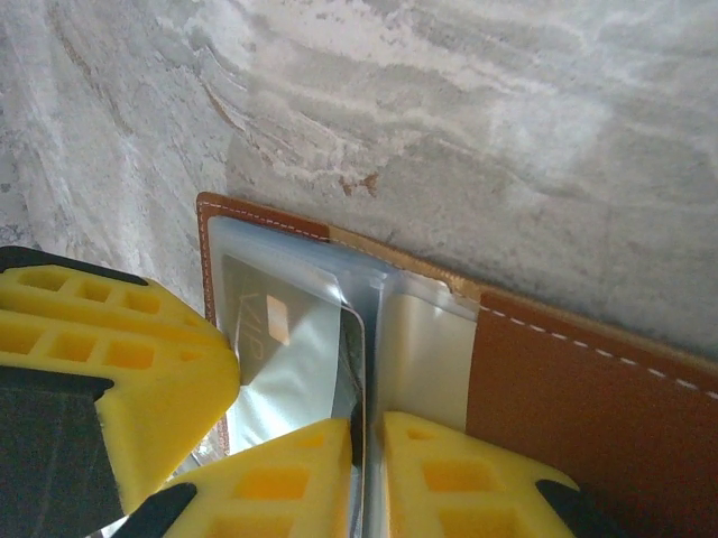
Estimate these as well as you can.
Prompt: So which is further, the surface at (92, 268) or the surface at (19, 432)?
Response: surface at (92, 268)

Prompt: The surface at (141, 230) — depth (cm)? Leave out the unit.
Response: 20.9

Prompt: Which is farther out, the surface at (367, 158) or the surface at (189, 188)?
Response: surface at (189, 188)

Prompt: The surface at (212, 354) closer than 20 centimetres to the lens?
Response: yes

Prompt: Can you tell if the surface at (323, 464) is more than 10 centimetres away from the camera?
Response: no

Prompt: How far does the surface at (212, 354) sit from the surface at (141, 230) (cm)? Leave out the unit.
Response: 11.9

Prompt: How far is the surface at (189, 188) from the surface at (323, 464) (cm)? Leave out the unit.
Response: 11.9

